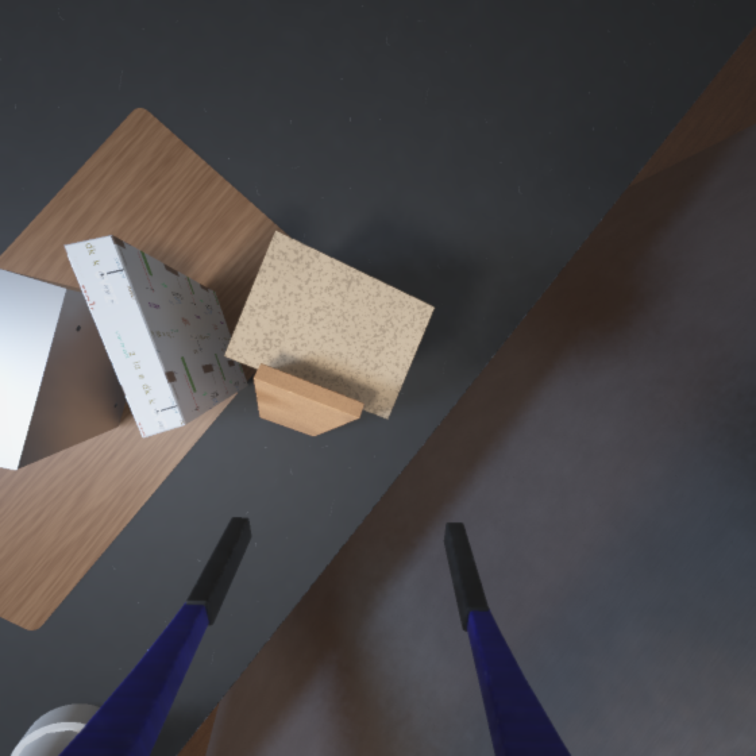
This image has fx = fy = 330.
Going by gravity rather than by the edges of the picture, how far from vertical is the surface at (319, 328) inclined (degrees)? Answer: 90
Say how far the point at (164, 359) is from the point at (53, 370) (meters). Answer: 0.12
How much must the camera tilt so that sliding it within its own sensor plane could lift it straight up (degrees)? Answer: 77
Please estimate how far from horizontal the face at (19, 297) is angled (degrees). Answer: 0
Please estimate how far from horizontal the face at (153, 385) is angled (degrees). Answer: 0
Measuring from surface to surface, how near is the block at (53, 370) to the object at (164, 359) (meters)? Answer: 0.04
